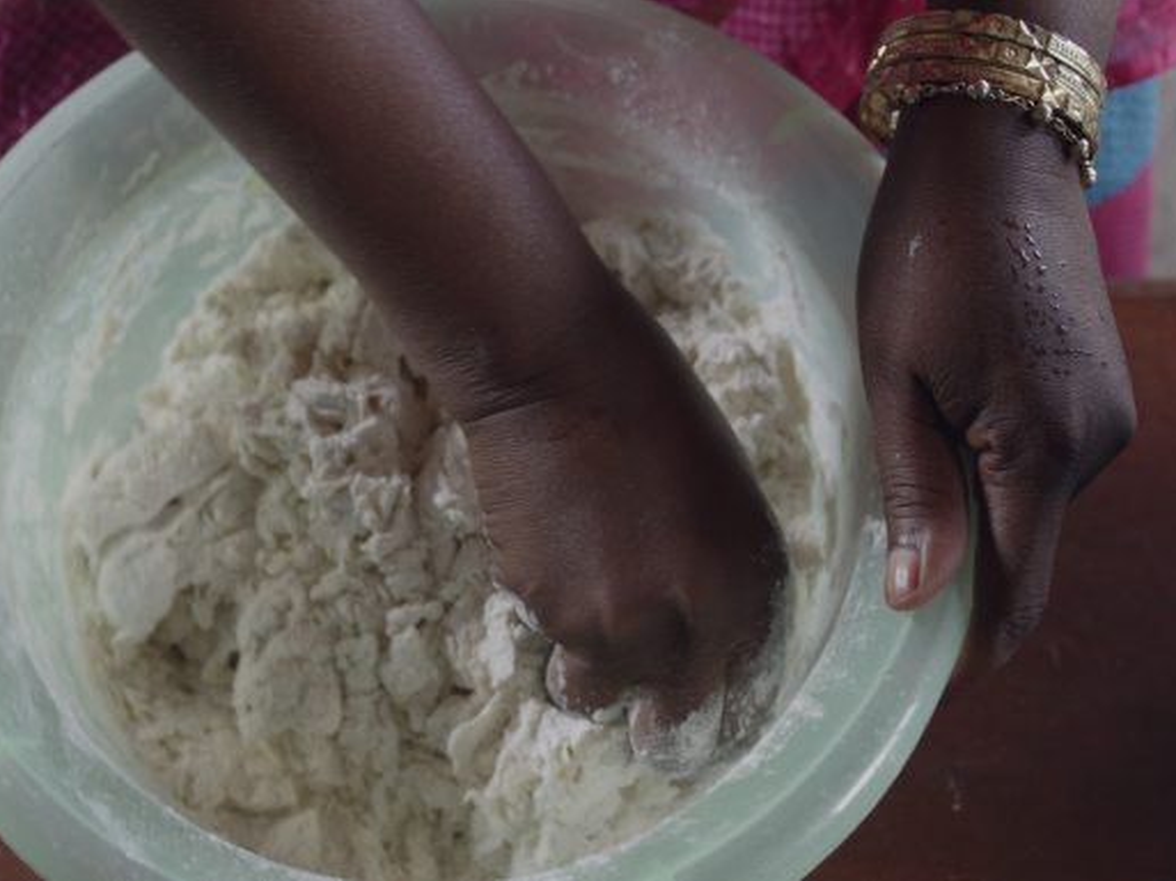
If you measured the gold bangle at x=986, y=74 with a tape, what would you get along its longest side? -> Estimated 6.6 centimeters.
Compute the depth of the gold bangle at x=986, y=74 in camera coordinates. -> 68.6 centimeters from the camera.
